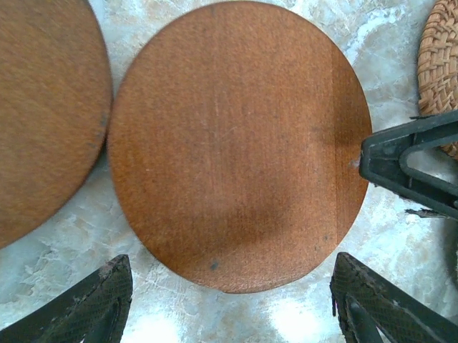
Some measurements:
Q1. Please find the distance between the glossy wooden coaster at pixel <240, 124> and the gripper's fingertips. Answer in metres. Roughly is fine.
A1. ~0.05 m

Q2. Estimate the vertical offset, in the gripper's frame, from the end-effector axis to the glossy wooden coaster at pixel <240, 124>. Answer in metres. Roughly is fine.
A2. up 0.04 m

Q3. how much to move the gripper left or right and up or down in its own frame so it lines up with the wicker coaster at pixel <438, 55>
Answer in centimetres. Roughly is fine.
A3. right 11 cm; up 6 cm

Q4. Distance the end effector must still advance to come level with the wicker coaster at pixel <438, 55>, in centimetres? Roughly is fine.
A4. ~9 cm

